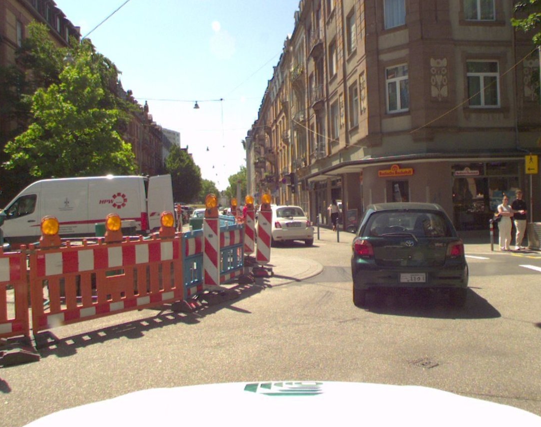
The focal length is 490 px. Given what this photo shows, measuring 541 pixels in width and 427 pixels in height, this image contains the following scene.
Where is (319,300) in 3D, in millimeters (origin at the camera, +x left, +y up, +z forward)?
(-748, -1313, 7485)

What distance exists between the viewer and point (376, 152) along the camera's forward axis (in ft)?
68.5

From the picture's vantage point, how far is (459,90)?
19194 millimetres

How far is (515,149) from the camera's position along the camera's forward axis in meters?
19.5

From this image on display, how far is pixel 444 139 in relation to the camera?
19.3 metres

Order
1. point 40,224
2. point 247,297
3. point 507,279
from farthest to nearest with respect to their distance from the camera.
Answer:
point 40,224 → point 507,279 → point 247,297

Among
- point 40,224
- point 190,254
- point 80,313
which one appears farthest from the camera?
point 40,224

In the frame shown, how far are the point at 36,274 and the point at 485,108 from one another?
18370 millimetres

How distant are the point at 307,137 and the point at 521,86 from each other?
21.7 meters

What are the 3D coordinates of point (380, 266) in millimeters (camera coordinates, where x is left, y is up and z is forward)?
(-1549, -724, 6804)

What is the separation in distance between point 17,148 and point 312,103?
21.3m

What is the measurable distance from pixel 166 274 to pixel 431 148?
14.3m

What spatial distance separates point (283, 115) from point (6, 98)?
33311 millimetres

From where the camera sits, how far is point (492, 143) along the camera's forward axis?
19.4 meters

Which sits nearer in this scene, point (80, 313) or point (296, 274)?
point (80, 313)

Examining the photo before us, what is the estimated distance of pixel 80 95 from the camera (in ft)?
82.5

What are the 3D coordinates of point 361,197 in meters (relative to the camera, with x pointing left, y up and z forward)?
(-4.67, 0.83, 24.80)

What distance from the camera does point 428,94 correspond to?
1920 centimetres

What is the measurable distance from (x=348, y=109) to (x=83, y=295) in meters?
19.8

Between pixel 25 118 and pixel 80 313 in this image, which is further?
pixel 25 118

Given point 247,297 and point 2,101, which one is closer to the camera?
point 247,297

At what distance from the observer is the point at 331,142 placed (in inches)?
1259

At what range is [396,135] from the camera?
2017cm
